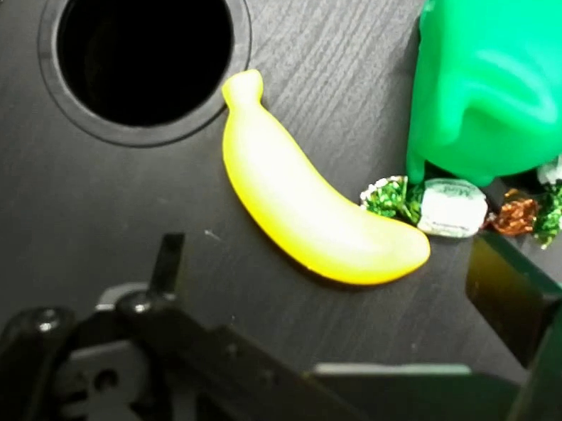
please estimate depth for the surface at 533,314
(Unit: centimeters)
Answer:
13.5 centimeters
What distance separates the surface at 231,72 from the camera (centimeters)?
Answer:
21.0 centimeters
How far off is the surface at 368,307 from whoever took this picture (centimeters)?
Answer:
20.9 centimeters
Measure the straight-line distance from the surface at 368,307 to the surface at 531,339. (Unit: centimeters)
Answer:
7.8 centimeters
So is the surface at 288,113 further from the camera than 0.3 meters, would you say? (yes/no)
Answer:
No
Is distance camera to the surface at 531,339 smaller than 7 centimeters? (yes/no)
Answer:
No
